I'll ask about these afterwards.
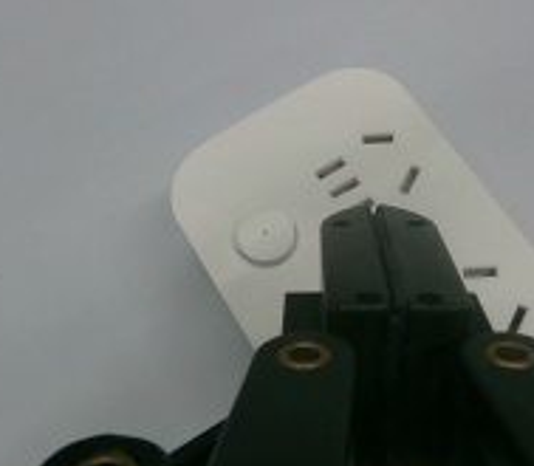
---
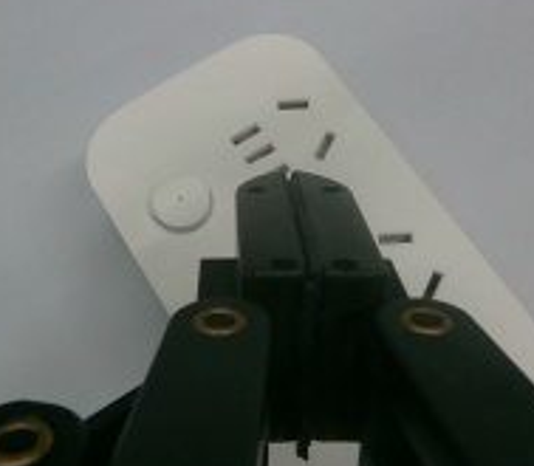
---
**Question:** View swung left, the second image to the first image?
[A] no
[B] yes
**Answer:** B

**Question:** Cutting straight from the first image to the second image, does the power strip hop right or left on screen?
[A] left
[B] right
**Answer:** A

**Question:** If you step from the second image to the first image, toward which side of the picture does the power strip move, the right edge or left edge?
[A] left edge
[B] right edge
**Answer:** B

